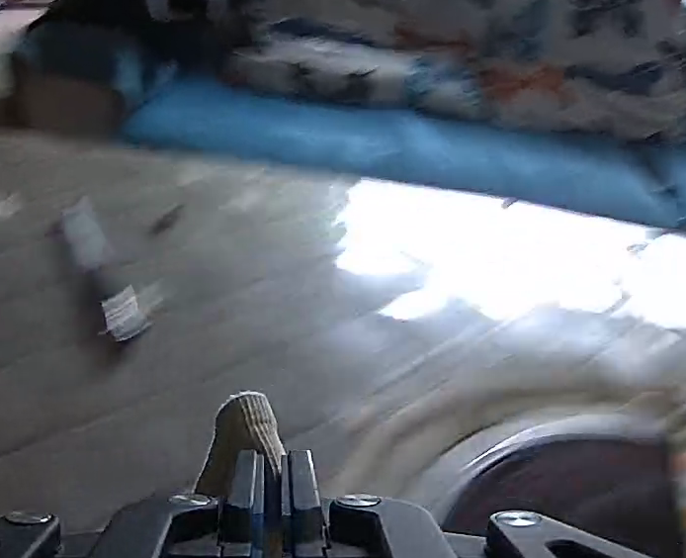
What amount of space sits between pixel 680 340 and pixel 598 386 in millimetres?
89

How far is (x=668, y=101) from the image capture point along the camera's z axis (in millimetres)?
1768

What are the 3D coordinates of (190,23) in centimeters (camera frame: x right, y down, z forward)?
(-29.0, -49.9, 135.0)

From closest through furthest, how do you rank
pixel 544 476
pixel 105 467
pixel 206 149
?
pixel 105 467 → pixel 544 476 → pixel 206 149

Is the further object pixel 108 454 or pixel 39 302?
pixel 39 302

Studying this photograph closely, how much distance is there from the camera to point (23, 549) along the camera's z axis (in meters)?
0.082

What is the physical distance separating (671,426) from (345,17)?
1555 mm

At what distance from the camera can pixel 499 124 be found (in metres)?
1.673

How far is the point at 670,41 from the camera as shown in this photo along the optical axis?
1731 millimetres

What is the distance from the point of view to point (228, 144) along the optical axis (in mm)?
1322

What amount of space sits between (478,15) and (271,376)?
1.590 meters

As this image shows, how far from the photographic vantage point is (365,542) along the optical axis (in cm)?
10.2

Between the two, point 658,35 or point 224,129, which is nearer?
point 224,129

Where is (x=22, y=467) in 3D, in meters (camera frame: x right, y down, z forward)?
(-0.132, 0.079, 0.278)

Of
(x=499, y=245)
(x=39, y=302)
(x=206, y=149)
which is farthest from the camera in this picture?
(x=206, y=149)

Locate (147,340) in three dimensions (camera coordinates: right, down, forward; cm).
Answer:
(-9.8, 3.1, 36.0)

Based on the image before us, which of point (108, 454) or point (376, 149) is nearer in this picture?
point (108, 454)

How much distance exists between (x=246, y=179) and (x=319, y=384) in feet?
0.711

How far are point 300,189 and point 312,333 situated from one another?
0.163 metres

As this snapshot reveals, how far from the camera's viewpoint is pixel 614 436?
351mm

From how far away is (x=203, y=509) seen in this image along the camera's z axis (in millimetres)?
107

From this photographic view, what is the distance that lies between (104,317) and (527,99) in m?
1.532

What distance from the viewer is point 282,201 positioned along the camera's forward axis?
503mm
